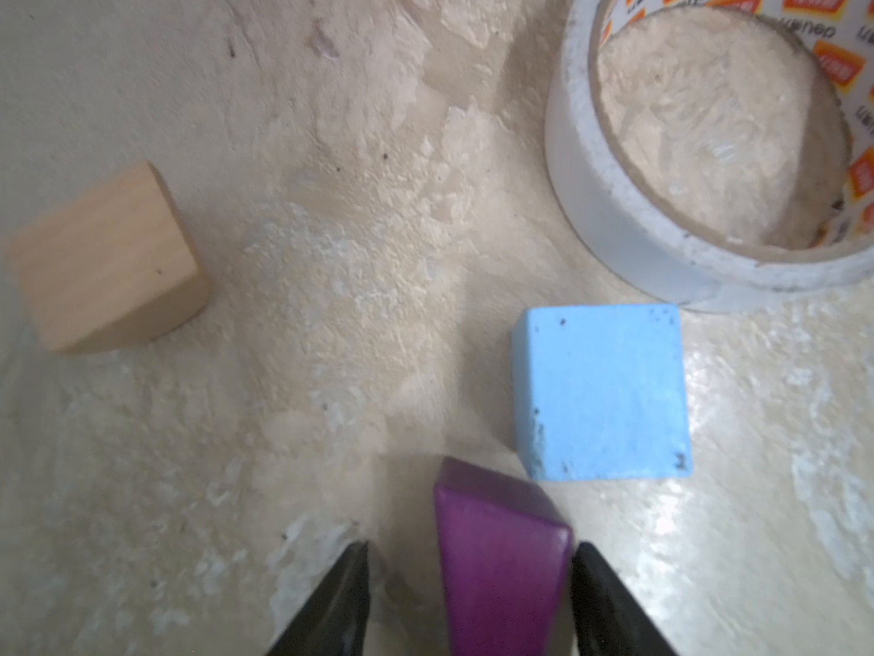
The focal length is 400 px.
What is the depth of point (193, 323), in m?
0.100
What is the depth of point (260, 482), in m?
0.096
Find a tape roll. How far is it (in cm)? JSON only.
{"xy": [754, 144], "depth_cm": 10.6}
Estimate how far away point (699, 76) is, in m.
0.107
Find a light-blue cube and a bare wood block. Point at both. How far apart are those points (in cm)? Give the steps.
Light-blue cube: at (600, 392), depth ≈ 7.5 cm
Bare wood block: at (103, 261), depth ≈ 8.2 cm
Gap across the image ≈ 10.3 cm
Depth gap = 8.2 - 7.5 = 0.7 cm
Straight-line distance = sqrt(gap across the image^2 + depth gap^2) = sqrt(10.3^2 + 0.7^2) = 10.3 cm
